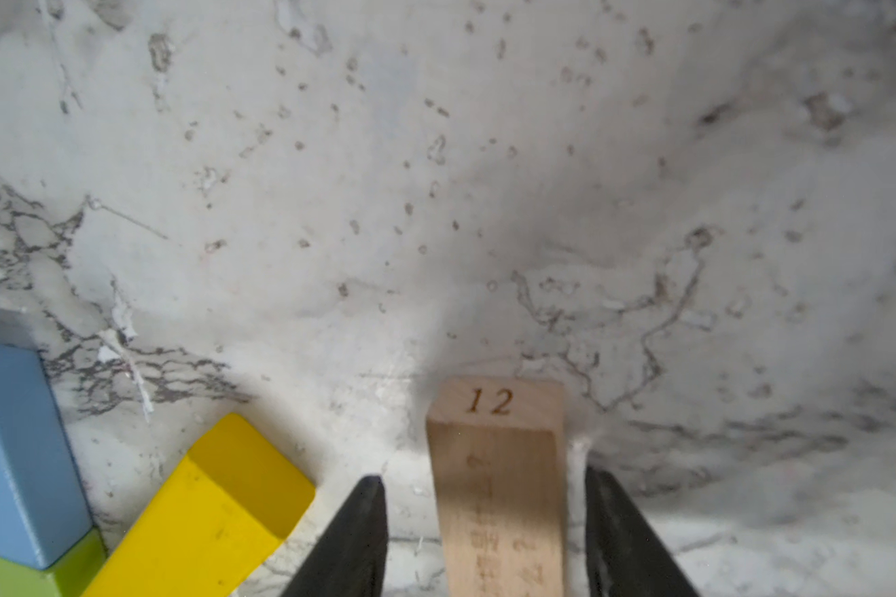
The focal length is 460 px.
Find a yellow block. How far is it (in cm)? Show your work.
Position in the image: (227, 507)
Opposite edges: (147, 507), (234, 587)
Size in pixels = √((234 − 147)² + (587 − 507)²) = 118 px
True size ≈ 2.8 cm
Distance = focal length × true size / size in pixels = 460 × 2.8 / 118 = 10.9 cm
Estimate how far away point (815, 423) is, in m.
0.082
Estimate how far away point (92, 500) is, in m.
0.145
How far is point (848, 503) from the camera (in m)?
0.085
